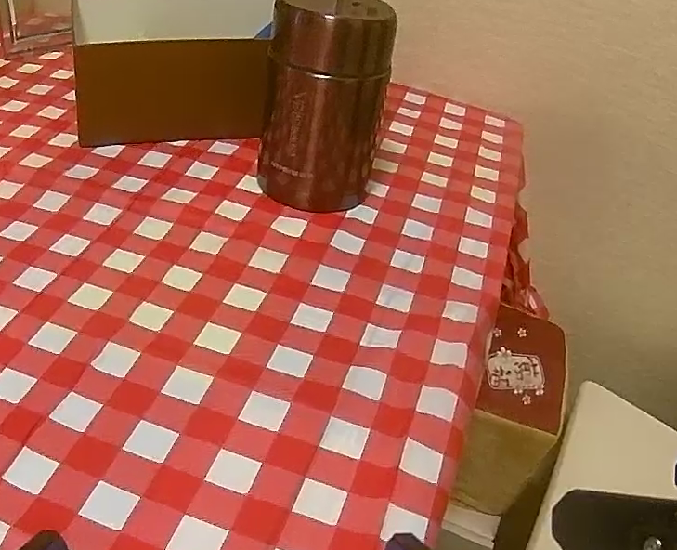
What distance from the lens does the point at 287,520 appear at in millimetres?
378

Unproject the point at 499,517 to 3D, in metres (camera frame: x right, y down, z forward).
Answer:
(0.235, 0.331, 0.917)

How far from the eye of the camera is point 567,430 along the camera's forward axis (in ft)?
3.157

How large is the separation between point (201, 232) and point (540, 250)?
62.1 cm

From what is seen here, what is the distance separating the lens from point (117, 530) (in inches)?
13.82

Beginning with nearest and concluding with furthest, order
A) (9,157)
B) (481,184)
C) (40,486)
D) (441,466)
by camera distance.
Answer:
(40,486), (441,466), (9,157), (481,184)

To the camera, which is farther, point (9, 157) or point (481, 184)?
point (481, 184)

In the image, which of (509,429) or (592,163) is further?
(592,163)

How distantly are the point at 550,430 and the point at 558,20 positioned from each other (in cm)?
53.1

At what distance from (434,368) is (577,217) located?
597 millimetres

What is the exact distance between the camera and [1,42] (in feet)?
3.039

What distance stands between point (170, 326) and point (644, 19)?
0.731m

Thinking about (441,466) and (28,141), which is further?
(28,141)

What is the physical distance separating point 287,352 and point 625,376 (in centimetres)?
82.8

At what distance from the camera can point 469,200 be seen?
2.381 ft

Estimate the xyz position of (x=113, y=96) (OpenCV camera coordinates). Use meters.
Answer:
(-0.224, -0.190, 0.673)

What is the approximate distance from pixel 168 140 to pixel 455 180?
0.314 metres

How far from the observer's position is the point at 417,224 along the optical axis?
26.32 inches

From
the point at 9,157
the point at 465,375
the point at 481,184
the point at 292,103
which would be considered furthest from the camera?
the point at 481,184

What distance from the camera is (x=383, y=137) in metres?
0.816

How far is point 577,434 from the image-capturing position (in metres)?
0.943

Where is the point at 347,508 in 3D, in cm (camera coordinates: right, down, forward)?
(0.7, 13.7, 39.3)

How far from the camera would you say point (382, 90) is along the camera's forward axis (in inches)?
24.51
